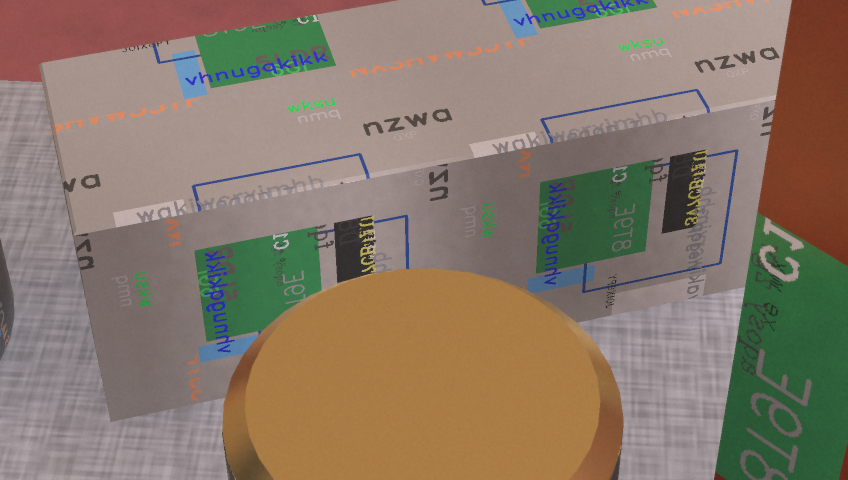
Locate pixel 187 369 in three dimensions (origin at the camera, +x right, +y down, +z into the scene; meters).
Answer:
(-0.058, 0.032, 0.455)

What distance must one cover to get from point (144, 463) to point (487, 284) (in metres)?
0.161

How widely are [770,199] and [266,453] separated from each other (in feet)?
0.295

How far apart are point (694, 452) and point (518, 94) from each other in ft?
0.320

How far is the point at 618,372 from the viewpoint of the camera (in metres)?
0.472

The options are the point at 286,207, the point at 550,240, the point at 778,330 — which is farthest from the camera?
the point at 550,240

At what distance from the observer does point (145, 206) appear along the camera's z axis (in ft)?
1.380

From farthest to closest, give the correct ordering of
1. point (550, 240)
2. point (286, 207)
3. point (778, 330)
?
point (550, 240) > point (286, 207) > point (778, 330)

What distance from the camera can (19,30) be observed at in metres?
1.951

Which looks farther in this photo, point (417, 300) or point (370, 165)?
point (370, 165)

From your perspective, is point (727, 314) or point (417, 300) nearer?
point (417, 300)

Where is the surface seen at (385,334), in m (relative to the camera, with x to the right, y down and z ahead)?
(-0.006, 0.016, 0.313)

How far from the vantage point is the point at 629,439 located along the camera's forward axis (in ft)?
1.497

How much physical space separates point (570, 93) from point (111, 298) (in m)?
0.120

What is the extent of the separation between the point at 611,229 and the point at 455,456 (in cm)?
17.7

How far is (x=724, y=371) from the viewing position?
1.548ft

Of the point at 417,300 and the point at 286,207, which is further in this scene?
the point at 286,207

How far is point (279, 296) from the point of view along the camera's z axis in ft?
1.465

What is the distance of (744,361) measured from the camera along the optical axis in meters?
0.322

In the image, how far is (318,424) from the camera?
0.980 feet

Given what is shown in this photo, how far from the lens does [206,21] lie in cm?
195.9

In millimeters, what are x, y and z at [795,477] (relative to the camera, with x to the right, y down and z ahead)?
(66, 42, 329)

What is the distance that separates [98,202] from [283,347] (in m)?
0.125
